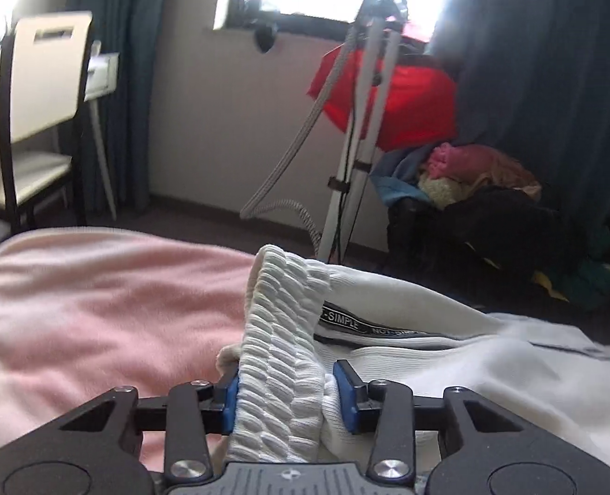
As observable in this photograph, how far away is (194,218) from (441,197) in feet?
3.550

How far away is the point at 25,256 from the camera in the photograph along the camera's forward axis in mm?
217

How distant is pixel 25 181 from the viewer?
826mm

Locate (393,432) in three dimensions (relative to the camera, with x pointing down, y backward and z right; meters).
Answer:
(0.043, -0.072, 0.022)

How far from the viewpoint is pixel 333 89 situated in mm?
814

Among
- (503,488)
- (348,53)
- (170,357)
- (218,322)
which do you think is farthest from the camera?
(348,53)

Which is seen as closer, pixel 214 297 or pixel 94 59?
pixel 214 297

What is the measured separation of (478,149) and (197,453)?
1145mm

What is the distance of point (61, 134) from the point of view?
4.123 feet

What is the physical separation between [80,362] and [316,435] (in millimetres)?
145

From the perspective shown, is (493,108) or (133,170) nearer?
(493,108)

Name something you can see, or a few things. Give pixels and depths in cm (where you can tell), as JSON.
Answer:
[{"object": "white tripod", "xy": [362, 113], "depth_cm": 69.0}, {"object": "white garment", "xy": [452, 333]}, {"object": "chair", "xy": [37, 113], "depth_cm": 71.2}, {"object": "red bag", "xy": [408, 100], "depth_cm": 83.1}, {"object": "ribbed elastic waistband", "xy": [283, 333], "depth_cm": 14.8}]

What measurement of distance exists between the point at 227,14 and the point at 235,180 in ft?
2.408

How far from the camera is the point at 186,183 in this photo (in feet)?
4.833

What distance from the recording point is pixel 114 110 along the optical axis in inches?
49.36

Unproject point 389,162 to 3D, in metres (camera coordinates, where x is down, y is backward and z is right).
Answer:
(-0.280, -1.090, 0.274)

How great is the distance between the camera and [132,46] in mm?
1138

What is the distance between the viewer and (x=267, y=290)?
16.3 cm
